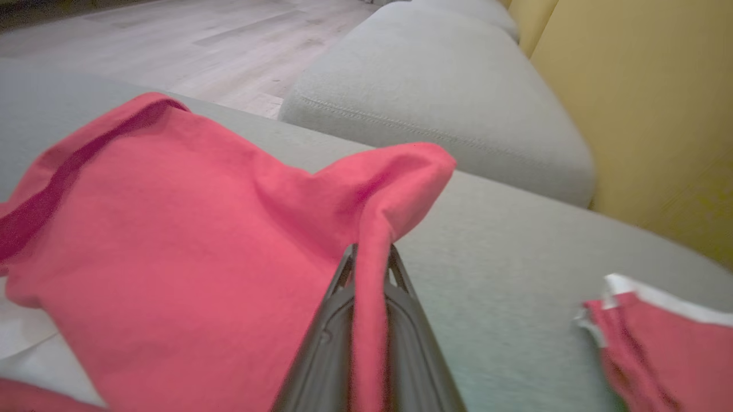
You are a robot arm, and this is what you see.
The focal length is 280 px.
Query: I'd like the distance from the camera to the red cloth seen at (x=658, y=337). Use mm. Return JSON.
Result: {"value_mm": 140}
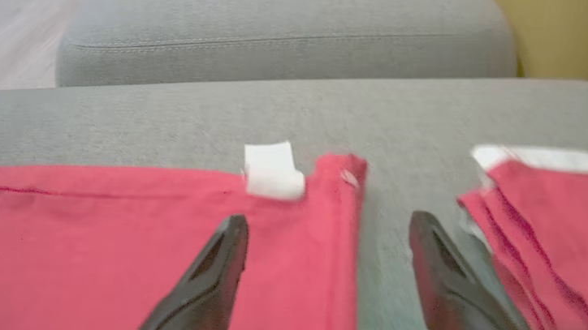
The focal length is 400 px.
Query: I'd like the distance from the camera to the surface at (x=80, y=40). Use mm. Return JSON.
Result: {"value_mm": 456}
